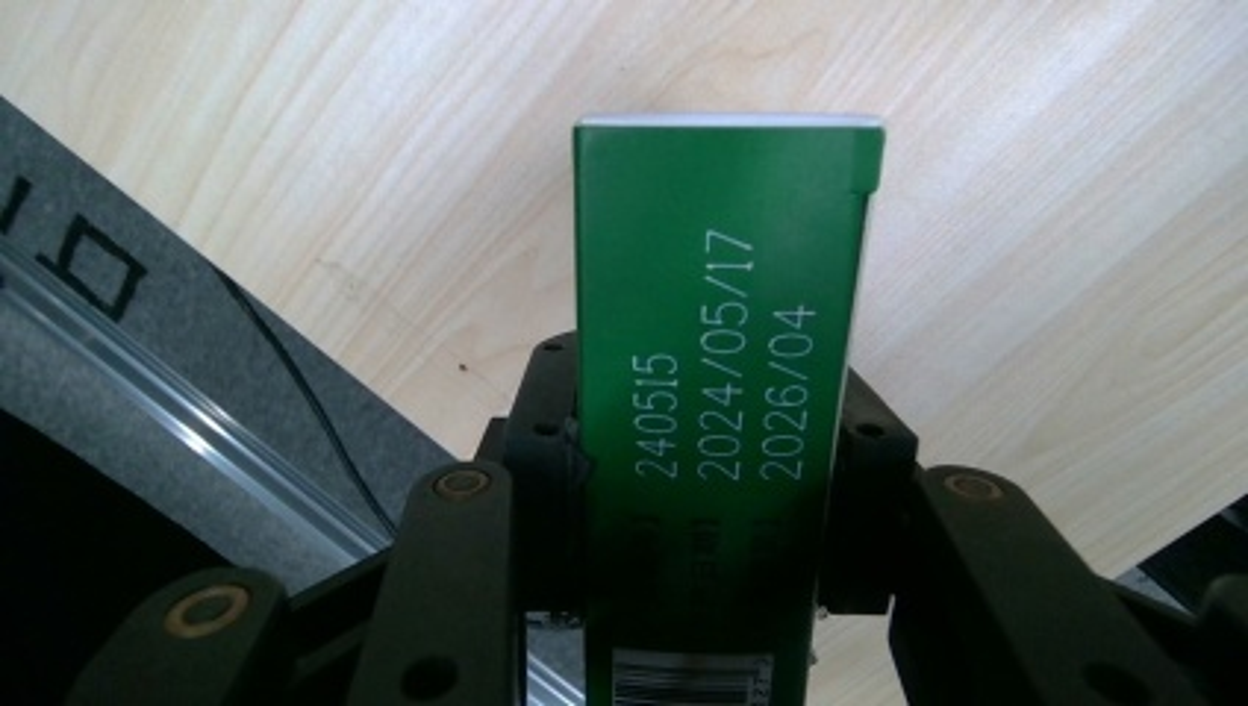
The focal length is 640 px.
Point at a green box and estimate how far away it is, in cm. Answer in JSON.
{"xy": [722, 198], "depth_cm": 6.7}
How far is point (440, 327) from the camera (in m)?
0.247
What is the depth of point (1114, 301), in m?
0.220
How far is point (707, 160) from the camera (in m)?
0.065
